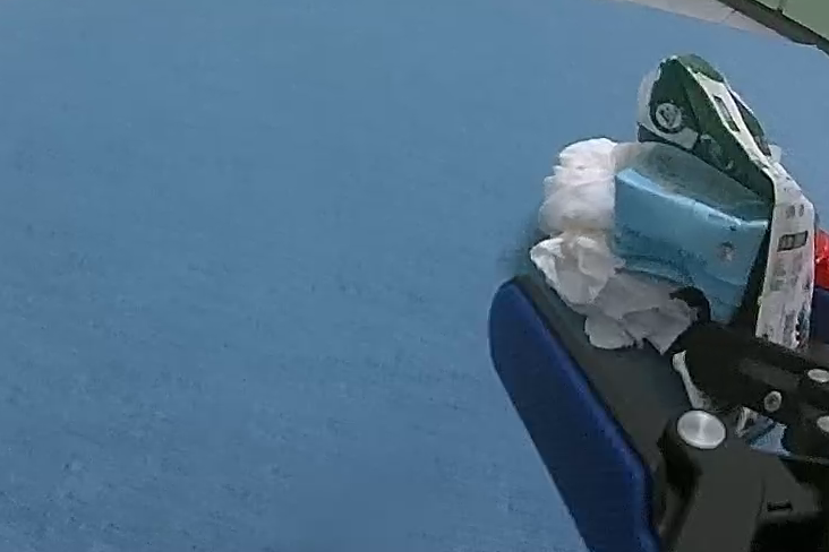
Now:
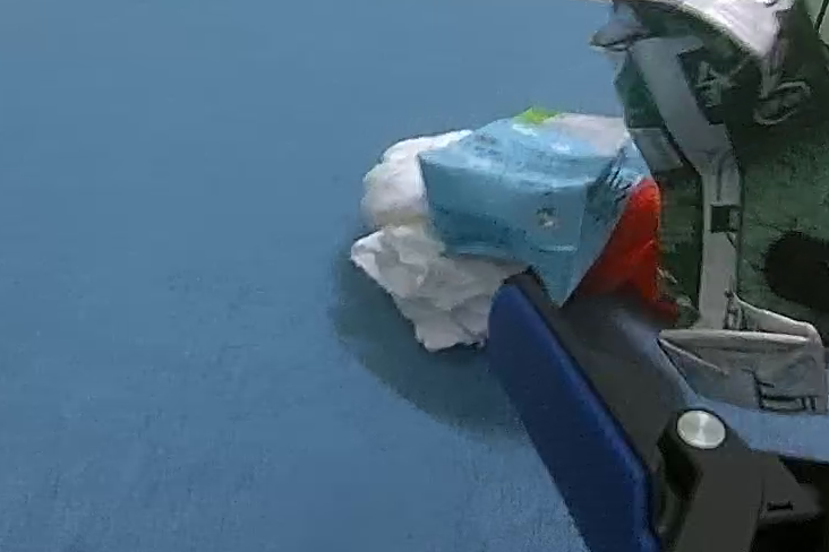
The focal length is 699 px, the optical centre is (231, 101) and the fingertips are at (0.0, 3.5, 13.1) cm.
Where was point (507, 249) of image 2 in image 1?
[683, 274]
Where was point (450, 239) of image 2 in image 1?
[629, 256]
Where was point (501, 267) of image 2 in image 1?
[667, 287]
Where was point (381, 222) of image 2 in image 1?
[562, 228]
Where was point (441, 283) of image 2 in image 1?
[614, 295]
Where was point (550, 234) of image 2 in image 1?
[728, 267]
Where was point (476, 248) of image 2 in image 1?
[652, 268]
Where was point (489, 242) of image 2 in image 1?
[667, 265]
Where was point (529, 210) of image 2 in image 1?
[712, 242]
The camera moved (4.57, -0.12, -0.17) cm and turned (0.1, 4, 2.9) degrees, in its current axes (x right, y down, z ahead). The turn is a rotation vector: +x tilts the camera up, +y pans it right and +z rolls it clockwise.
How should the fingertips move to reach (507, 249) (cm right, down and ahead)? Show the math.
Same point in image 1: (683, 274)
Lens distortion: too large to triangulate
Depth by eye: about 17.6 cm
Right of the camera: about 7.5 cm
Down from the camera: about 4.0 cm
Offset = (right, down, depth) - fingertips = (7.5, 4.0, 17.6) - (0.0, 3.5, 13.1) = (7.5, 0.5, 4.5) cm
Between the fingers? no
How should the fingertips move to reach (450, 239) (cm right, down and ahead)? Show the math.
Same point in image 1: (629, 256)
Lens distortion: too large to triangulate
Depth by eye: about 18.8 cm
Right of the camera: about 6.2 cm
Down from the camera: about 3.9 cm
Offset = (right, down, depth) - fingertips = (6.2, 3.9, 18.8) - (0.0, 3.5, 13.1) = (6.2, 0.4, 5.7) cm
Between the fingers? no
